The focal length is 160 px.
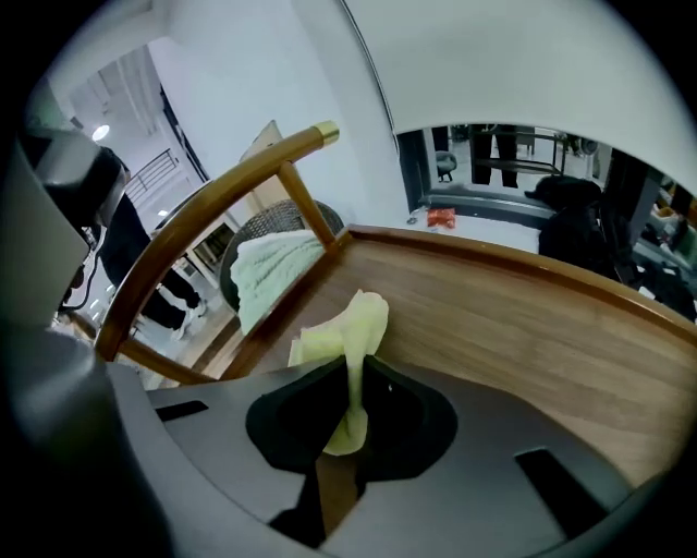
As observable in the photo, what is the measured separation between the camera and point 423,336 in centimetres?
10.5

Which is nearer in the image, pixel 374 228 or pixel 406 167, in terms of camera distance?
pixel 374 228

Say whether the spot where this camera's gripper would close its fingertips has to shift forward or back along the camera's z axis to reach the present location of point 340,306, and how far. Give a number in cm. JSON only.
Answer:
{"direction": "forward", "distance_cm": 4.2}

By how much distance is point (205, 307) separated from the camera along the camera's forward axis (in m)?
1.253

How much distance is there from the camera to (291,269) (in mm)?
467

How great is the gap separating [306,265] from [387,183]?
416mm

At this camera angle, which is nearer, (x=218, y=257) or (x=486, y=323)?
(x=486, y=323)

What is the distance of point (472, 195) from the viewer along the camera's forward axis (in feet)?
2.048

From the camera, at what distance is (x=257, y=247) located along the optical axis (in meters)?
0.582

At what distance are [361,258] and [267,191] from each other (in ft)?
3.373

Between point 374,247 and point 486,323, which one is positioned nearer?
point 486,323

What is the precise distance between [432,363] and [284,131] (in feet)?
2.664

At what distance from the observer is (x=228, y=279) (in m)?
0.568

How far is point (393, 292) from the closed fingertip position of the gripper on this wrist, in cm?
6.3

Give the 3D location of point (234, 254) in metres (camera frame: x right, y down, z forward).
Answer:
(-0.516, -0.096, 0.606)

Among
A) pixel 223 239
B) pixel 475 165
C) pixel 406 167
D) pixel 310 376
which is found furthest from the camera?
pixel 223 239

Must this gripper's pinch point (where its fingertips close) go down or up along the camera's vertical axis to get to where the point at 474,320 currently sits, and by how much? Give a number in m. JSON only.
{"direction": "up", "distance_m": 0.023}

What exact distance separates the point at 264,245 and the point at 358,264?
0.569 metres

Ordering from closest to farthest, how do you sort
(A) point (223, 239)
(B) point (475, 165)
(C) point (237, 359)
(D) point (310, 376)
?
1. (D) point (310, 376)
2. (C) point (237, 359)
3. (B) point (475, 165)
4. (A) point (223, 239)

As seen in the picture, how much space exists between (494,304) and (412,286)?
2.55 inches

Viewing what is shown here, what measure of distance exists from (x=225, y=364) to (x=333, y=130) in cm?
28.6

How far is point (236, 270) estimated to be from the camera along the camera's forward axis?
0.513m

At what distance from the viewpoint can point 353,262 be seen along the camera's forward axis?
0.180m

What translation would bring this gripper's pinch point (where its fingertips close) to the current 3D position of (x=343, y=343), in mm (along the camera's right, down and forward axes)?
(-2, -5, 6)

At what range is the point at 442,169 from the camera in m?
1.065

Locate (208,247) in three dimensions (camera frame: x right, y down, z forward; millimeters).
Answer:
(-1926, -381, 1713)

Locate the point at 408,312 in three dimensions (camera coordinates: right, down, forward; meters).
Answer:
(0.040, 0.027, 0.120)
